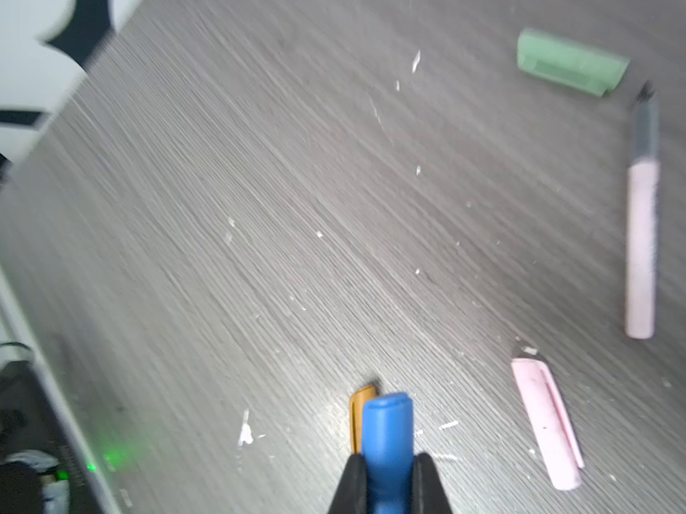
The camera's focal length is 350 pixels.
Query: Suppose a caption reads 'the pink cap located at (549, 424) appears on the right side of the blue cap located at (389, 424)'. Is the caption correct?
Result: yes
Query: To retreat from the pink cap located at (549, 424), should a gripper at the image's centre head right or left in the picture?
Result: left
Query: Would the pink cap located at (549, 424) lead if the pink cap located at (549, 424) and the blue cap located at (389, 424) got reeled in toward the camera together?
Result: no
